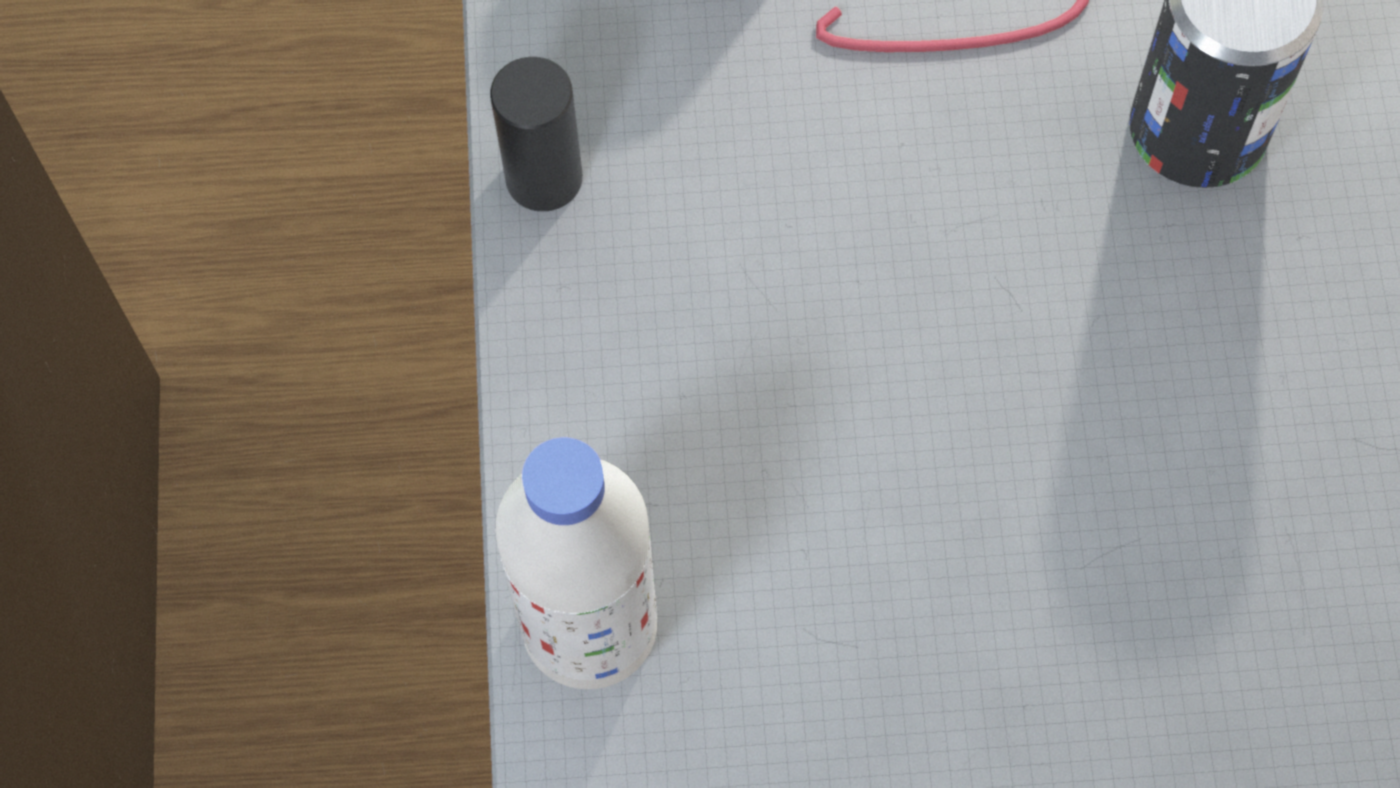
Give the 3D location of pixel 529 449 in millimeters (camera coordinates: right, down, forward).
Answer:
(-77, 25, 1100)

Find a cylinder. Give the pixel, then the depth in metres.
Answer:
[537,133], 1.075 metres

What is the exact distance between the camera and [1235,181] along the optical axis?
114.3 cm

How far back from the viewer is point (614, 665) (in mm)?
1033

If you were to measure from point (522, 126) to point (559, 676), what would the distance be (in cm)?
24.0

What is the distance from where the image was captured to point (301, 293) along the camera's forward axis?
7.027 ft

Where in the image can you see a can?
[1218, 85]

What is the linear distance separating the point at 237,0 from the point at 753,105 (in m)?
1.202

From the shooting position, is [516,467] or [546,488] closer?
[546,488]

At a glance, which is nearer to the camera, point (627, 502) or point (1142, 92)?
point (627, 502)

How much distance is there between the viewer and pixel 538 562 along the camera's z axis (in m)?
0.929

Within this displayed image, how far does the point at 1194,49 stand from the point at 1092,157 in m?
0.118

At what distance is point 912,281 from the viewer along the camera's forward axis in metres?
1.130

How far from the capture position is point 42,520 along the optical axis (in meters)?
1.682

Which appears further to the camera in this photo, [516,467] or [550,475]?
[516,467]

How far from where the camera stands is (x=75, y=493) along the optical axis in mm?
1782

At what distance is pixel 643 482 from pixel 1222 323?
275 mm

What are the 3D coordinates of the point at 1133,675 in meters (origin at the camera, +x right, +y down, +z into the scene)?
(0.187, 0.122, 1.057)

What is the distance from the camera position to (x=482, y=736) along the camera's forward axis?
198.8 cm
